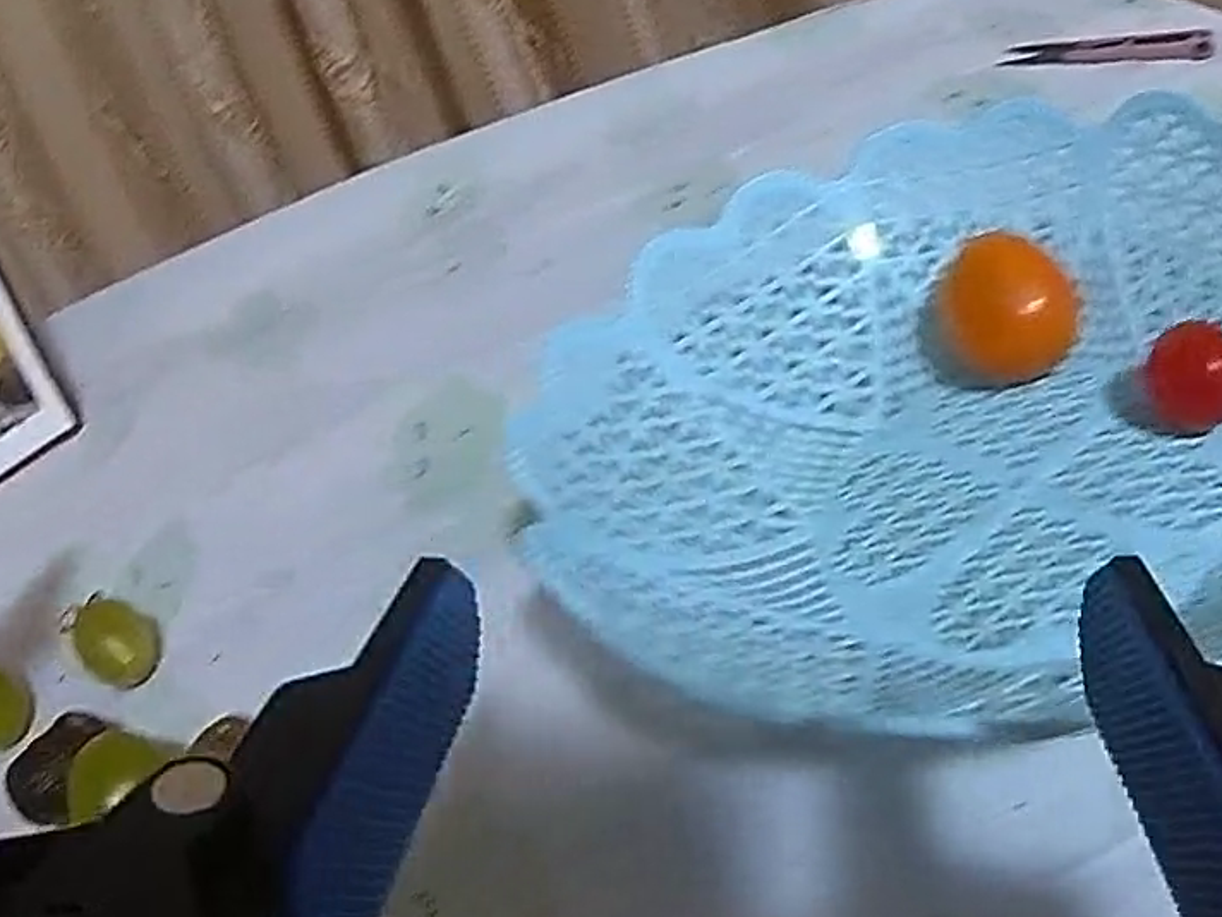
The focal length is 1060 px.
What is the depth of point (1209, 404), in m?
0.23
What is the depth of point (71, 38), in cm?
78.3
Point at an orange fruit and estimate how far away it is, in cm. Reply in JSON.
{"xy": [1004, 301], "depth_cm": 26.5}
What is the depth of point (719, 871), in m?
0.18
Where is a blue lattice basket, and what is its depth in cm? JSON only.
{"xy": [804, 526], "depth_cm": 25.3}
